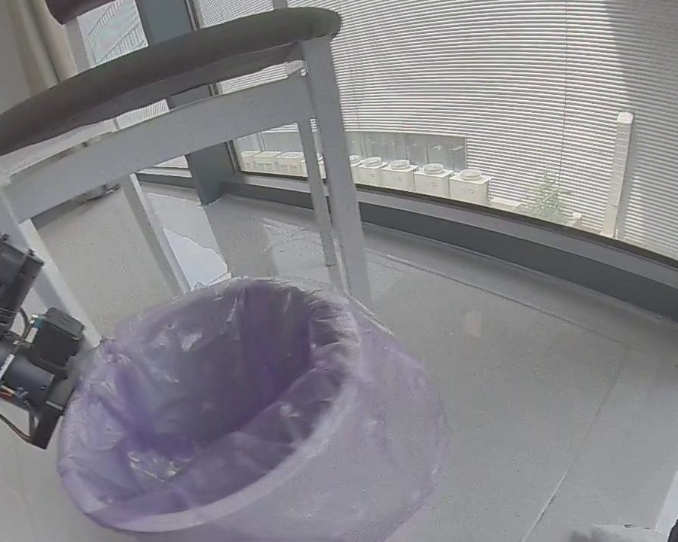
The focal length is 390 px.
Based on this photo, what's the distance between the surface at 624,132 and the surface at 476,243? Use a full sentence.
Taking depth into account, the surface at 624,132 and the surface at 476,243 are 321 millimeters apart.
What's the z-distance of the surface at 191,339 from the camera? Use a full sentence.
In this image, the depth of the surface at 191,339 is roughly 310 millimeters.
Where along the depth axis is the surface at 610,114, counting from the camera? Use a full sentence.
From the lens, the surface at 610,114 is about 503 millimeters away.
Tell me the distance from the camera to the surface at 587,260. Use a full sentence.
The camera sees the surface at 587,260 at a depth of 555 millimeters.
